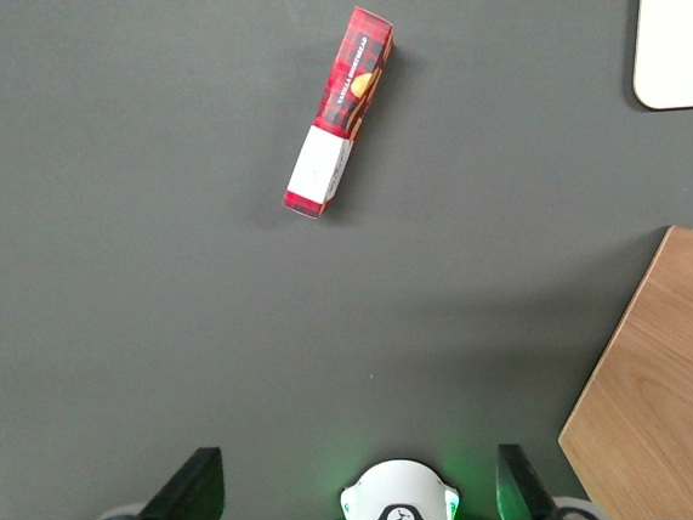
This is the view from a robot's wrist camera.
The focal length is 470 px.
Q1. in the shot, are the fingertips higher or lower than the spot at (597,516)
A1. higher

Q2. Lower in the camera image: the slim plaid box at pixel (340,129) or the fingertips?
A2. the fingertips

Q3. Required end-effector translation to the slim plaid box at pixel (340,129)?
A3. left 1.6 inches / up 6.7 inches / forward 14.2 inches

